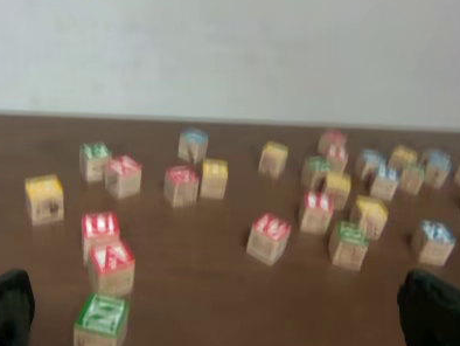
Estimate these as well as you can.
Which side of the image, right or left, is nearer to the blue-faced cube at column 434, row 240?
A) right
B) left
A) right

To keep a tool well away from the blue-faced cube at column 434, row 240, on which side of the plain-sided cube at column 271, row 228 should it wait, right or left in the image?
A) right
B) left
B) left

